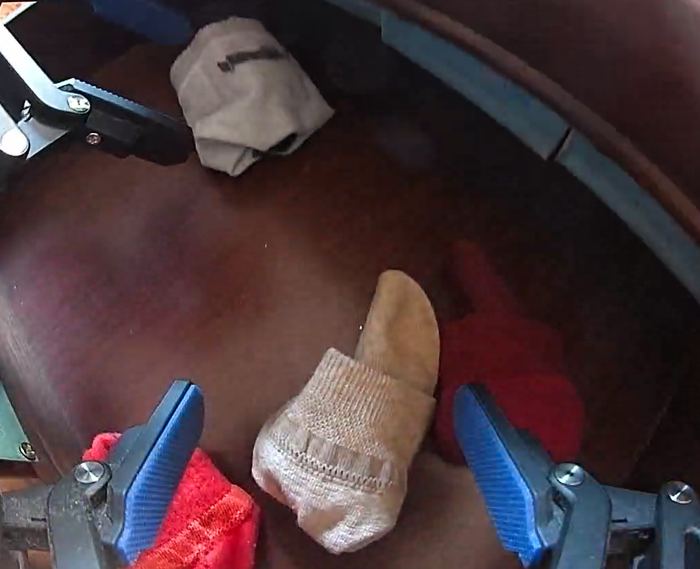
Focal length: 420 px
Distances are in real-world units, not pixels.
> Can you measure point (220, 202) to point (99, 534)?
16.2 cm
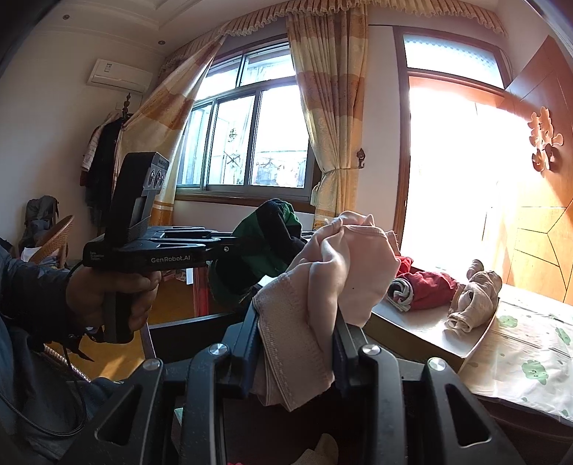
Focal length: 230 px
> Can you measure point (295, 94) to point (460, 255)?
159.3 cm
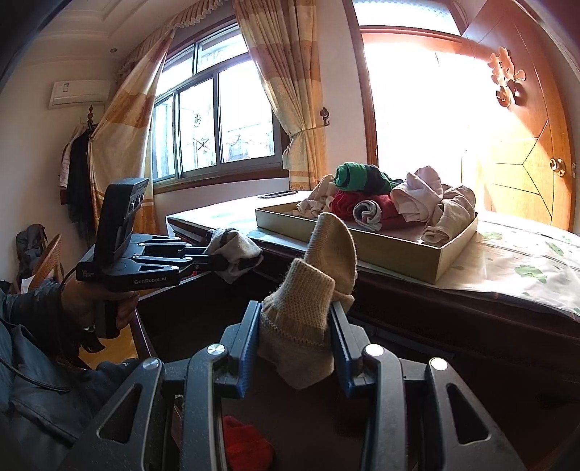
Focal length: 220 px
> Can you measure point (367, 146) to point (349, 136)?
12.2 cm
